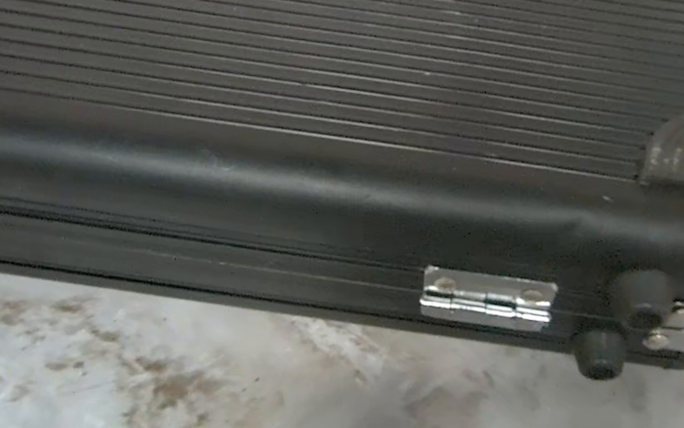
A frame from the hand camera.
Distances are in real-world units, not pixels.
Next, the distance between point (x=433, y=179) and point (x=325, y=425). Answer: about 2.8 in
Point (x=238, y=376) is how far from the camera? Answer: about 6.8 in
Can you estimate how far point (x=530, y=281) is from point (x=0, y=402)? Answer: about 5.5 in
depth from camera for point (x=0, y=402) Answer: about 7.0 in
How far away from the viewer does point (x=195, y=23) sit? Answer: about 6.4 in
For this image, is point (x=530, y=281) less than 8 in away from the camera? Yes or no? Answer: yes
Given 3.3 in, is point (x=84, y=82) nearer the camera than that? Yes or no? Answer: no
